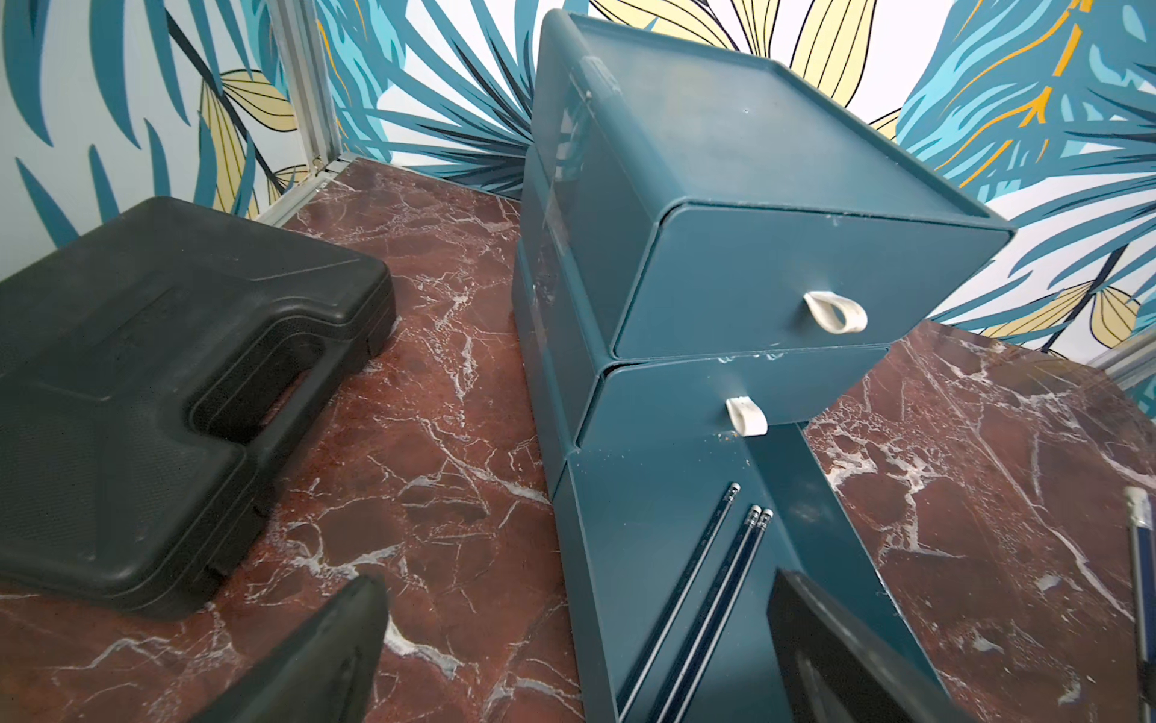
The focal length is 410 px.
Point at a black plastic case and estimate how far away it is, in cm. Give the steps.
Pixel: (186, 332)
Endpoints: (112, 607), (222, 213)
Size in pixels = √((222 - 112)² + (607 - 213)²) = 409 px
Actual size ≈ 24.9 cm
Distance from the camera = focal length × actual size / size in pixels = 410 × 24.9 / 409 = 25.0 cm
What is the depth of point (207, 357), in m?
0.235
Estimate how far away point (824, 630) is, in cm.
7.5
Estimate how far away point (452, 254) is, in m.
0.440
